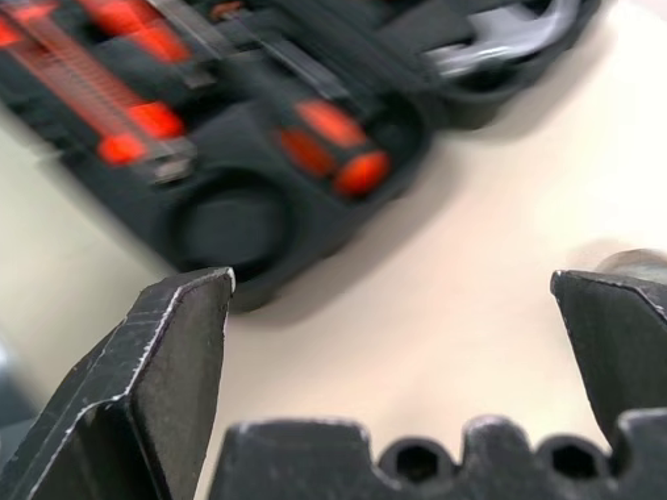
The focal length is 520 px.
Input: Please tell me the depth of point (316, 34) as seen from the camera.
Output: 26 cm
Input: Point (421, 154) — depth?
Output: 22 cm
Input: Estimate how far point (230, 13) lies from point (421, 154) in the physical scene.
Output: 13 cm
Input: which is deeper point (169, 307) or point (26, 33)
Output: point (26, 33)
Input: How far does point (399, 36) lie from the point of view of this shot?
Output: 27 cm
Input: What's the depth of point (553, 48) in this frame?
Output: 26 cm
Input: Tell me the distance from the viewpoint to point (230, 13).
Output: 28 cm
